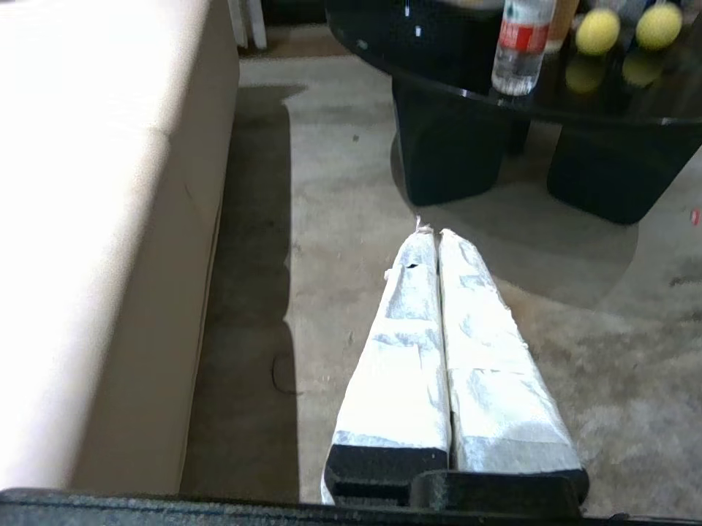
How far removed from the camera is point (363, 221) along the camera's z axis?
1132 mm

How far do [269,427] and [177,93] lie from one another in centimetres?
53.7

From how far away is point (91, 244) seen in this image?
0.471 metres

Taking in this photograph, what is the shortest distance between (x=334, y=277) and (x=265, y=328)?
7.22 inches

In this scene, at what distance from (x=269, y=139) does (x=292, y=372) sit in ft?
2.610

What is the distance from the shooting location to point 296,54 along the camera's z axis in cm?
184.5

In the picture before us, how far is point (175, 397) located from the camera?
22.64 inches

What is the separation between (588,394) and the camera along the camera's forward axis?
78.5cm

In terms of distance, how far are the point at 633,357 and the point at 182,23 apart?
3.375ft

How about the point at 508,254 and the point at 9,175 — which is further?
the point at 508,254

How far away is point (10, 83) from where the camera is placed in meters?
0.722

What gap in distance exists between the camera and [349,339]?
894mm

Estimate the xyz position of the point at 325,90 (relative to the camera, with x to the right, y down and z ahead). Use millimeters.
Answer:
(-82, -580, 1614)

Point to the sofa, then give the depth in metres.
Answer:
[68, 220], 0.495 metres

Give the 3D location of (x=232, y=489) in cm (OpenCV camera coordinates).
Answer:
(-17.4, 33.6, 70.6)

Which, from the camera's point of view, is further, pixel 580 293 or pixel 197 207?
pixel 580 293

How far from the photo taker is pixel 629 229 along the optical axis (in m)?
1.078

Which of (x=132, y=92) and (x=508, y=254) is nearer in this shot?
(x=132, y=92)
